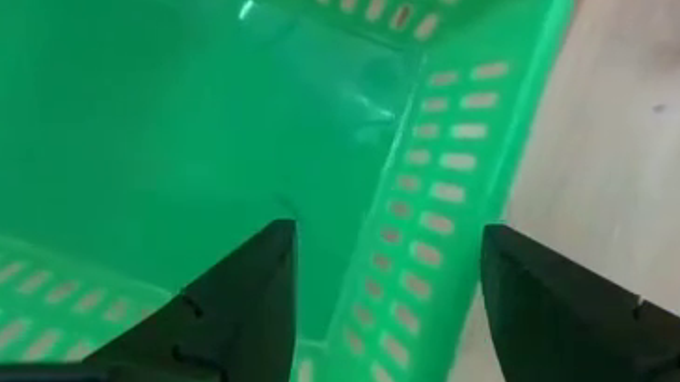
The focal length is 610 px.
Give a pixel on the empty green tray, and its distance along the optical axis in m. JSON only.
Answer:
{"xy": [168, 122], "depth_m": 0.163}

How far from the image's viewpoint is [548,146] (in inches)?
6.84

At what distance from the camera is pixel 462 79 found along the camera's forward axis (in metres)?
0.140

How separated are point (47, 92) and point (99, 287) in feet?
0.178

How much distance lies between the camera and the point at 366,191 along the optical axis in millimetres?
168

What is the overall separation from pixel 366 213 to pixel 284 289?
80 millimetres

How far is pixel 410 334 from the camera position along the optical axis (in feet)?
0.412

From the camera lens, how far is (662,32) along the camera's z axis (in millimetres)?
175

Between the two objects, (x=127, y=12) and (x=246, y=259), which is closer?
(x=246, y=259)

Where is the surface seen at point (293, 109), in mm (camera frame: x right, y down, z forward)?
(-13, -23, 165)

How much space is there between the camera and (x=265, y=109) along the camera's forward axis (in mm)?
165

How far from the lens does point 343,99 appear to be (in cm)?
16.6

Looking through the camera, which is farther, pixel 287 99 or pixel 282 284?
pixel 287 99

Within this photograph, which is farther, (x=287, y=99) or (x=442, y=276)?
(x=287, y=99)

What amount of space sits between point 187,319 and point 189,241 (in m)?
0.098

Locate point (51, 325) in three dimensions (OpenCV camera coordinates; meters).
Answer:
(-0.065, 0.030, 0.139)

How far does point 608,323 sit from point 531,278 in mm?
16

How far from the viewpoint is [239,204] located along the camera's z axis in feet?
0.542
